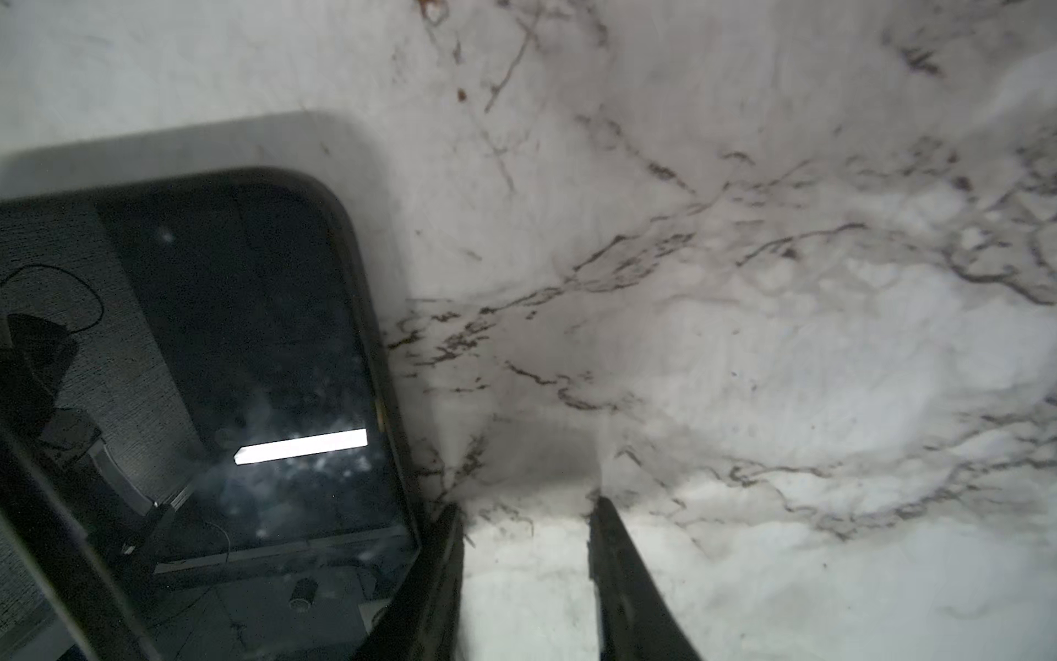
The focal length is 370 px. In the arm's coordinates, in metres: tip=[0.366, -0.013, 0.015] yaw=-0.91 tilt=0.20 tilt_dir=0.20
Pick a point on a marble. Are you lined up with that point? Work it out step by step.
Marble: pixel (706, 226)
Going straight down, the gripper lands at: (508, 517)
Offset right in the picture: about 0.042 m
Offset up in the picture: about 0.070 m
Picture right, in the arm's axes = (cos(yaw), sin(yaw)) = (cos(-0.91), sin(-0.91)) = (0.614, -0.790)
Picture up, in the arm's axes = (-sin(yaw), cos(yaw)) = (0.790, 0.614)
Move = offset right * picture right + offset up * picture up = 0.042 * (0.614, -0.790) + 0.070 * (0.790, 0.614) = (0.081, 0.010) m
Target = tip + move = (0.366, -0.013) + (0.081, 0.010) = (0.447, -0.003) m
Distance to move = sqrt(0.081^2 + 0.010^2) = 0.082 m
Lined up (within 0.02 m)? 0.082 >= 0.02, so no
